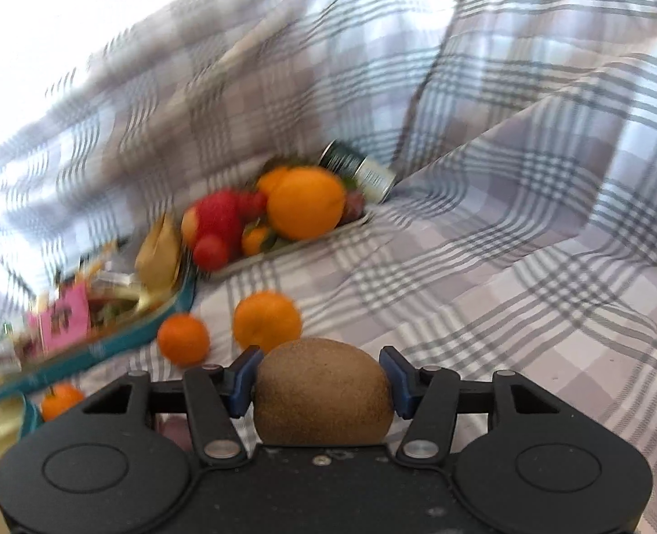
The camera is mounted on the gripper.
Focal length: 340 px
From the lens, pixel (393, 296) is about 0.235m away.
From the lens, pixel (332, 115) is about 0.400m away.
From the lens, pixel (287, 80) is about 0.363m away.
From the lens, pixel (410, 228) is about 0.307m away.
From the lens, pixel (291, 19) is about 0.316m away.
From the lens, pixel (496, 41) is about 0.236m away.
